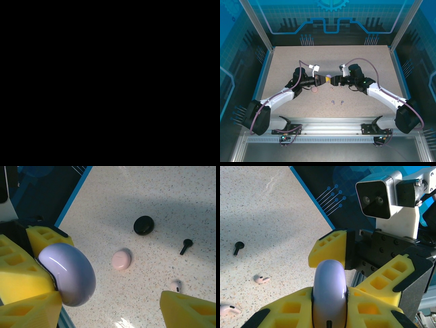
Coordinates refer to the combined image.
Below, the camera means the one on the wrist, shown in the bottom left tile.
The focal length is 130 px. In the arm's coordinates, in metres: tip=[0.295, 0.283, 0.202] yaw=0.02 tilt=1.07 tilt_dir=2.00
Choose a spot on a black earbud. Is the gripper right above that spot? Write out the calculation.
Black earbud: at (185, 246)
Where the gripper would land: (174, 308)
Gap right in the picture ≈ 0.045 m
Gap up in the picture ≈ 0.103 m
Picture right, in the arm's axes = (cos(yaw), sin(yaw)) = (cos(0.02), sin(0.02)) = (1.000, 0.020)
Picture up, in the arm's axes = (-sin(yaw), cos(yaw)) = (-0.020, 1.000)
Move = gap right × picture right + gap up × picture up = 0.045 × (1.000, 0.020) + 0.103 × (-0.020, 1.000) = (0.043, 0.104) m
Goal = tip + move = (0.295, 0.283) + (0.043, 0.104) = (0.338, 0.387) m
Length of the move = √(0.043² + 0.104²) = 0.113 m
Lined up (within 0.02 m)? 0.113 ≥ 0.02, so no
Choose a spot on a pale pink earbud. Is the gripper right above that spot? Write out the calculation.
Pale pink earbud: at (175, 285)
Where the gripper would land: (174, 308)
Gap right in the picture ≈ 0.012 m
Gap up in the picture ≈ 0.036 m
Picture right, in the arm's axes = (cos(yaw), sin(yaw)) = (cos(0.02), sin(0.02)) = (1.000, 0.020)
Picture up, in the arm's axes = (-sin(yaw), cos(yaw)) = (-0.020, 1.000)
Move = gap right × picture right + gap up × picture up = 0.012 × (1.000, 0.020) + 0.036 × (-0.020, 1.000) = (0.011, 0.036) m
Goal = tip + move = (0.295, 0.283) + (0.011, 0.036) = (0.306, 0.319) m
Length of the move = √(0.011² + 0.036²) = 0.038 m
Lined up (within 0.02 m)? 0.038 ≥ 0.02, so no
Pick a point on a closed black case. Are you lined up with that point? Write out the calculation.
Closed black case: at (144, 225)
Where the gripper would land: (174, 308)
Gap right in the picture ≈ -0.024 m
Gap up in the picture ≈ 0.175 m
Picture right, in the arm's axes = (cos(yaw), sin(yaw)) = (cos(0.02), sin(0.02)) = (1.000, 0.020)
Picture up, in the arm's axes = (-sin(yaw), cos(yaw)) = (-0.020, 1.000)
Move = gap right × picture right + gap up × picture up = -0.024 × (1.000, 0.020) + 0.175 × (-0.020, 1.000) = (-0.028, 0.175) m
Goal = tip + move = (0.295, 0.283) + (-0.028, 0.175) = (0.267, 0.458) m
Length of the move = √((-0.028)² + 0.175²) = 0.177 m
Lined up (within 0.02 m)? 0.177 ≥ 0.02, so no
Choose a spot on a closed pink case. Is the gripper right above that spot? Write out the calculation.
Closed pink case: at (121, 259)
Where the gripper would land: (174, 308)
Gap right in the picture ≈ -0.090 m
Gap up in the picture ≈ 0.107 m
Picture right, in the arm's axes = (cos(yaw), sin(yaw)) = (cos(0.02), sin(0.02)) = (1.000, 0.020)
Picture up, in the arm's axes = (-sin(yaw), cos(yaw)) = (-0.020, 1.000)
Move = gap right × picture right + gap up × picture up = -0.090 × (1.000, 0.020) + 0.107 × (-0.020, 1.000) = (-0.092, 0.105) m
Goal = tip + move = (0.295, 0.283) + (-0.092, 0.105) = (0.203, 0.388) m
Length of the move = √((-0.092)² + 0.105²) = 0.140 m
Lined up (within 0.02 m)? 0.140 ≥ 0.02, so no
